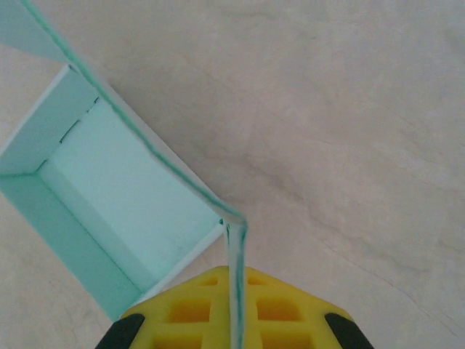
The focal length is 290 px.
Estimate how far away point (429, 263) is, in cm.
19.9
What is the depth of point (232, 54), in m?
0.217
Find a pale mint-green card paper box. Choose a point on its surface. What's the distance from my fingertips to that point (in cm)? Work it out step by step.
Where the fingertips would meet: at (233, 283), depth: about 9.3 cm
Pale mint-green card paper box: at (125, 214), depth: about 22.7 cm
Ahead = object depth - fingertip depth = 22.7 - 9.3 = 13.4 cm
Right of the fingertips: about -8.4 cm
Down from the fingertips: about -0.4 cm
Distance = sqrt(ahead^2 + right^2 + down^2) = sqrt(13.4^2 + (-8.4)^2 + (-0.4)^2) = 15.8 cm
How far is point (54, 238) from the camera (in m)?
0.213
